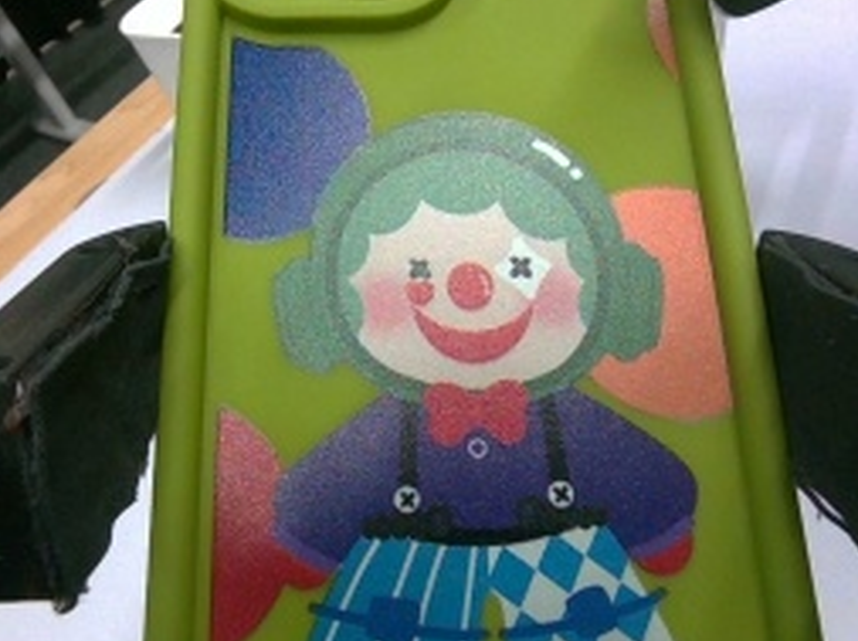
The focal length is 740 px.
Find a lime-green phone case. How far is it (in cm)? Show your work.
Position in the image: (473, 469)
Opposite edges: (174, 244), (747, 244)
Apparent span = 747 - 174 = 573 px
Physical span ~ 6.6 cm
Depth = focal length * physical span / apparent span = 740 * 6.6 / 573 = 8.5 cm
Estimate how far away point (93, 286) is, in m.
0.07
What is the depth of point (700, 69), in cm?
9.2
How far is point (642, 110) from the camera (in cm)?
9.2
